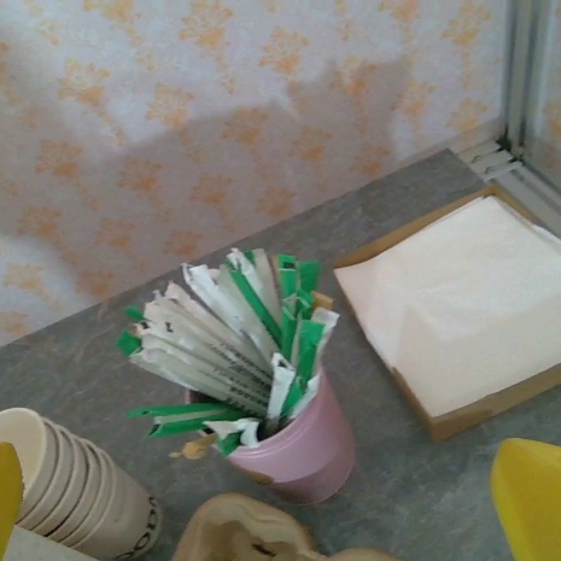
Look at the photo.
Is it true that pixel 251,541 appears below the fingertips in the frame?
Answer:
yes
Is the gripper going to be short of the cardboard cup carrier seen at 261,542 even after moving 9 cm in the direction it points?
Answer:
yes
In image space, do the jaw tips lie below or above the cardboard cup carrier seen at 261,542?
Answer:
above
